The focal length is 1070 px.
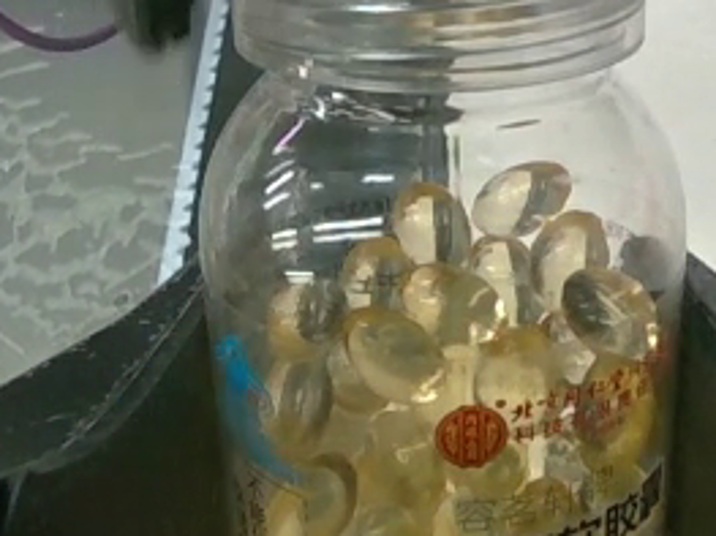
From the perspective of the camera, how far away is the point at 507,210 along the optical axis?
8.8 centimetres

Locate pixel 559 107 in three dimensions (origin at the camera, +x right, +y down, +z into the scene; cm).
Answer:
(1.7, -1.4, 8.9)

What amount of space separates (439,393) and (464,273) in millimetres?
11

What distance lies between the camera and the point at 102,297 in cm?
51.7

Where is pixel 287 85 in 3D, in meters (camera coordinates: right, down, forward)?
(-0.006, -0.016, 0.093)

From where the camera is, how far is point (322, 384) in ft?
0.311

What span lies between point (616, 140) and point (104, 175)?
47.9 cm

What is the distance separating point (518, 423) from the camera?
0.092 meters

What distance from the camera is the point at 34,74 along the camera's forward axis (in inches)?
23.92

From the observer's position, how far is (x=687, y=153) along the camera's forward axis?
0.404 metres

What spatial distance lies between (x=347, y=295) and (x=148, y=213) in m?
0.444

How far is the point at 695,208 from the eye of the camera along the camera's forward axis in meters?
0.395

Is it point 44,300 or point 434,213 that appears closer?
point 434,213

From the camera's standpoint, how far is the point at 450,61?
8.3 centimetres

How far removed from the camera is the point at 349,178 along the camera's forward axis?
9.0 cm

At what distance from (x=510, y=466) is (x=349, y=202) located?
2.7cm

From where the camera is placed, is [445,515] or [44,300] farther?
[44,300]

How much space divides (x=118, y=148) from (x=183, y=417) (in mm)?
465

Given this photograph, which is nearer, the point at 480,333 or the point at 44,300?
the point at 480,333

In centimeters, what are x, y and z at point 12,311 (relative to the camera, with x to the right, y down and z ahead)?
(-16.7, 1.9, 54.3)
